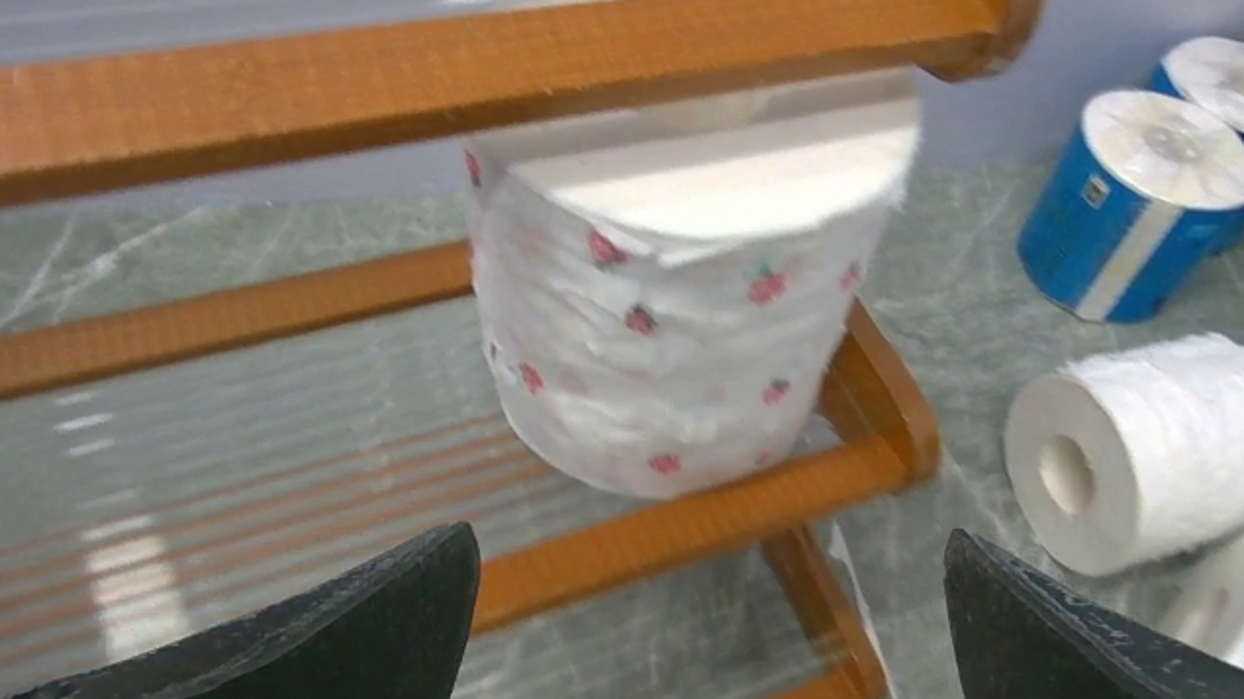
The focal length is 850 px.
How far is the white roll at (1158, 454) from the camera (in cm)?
41.1
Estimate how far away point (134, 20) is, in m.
0.405
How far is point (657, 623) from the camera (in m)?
0.404
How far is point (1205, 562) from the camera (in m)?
0.432
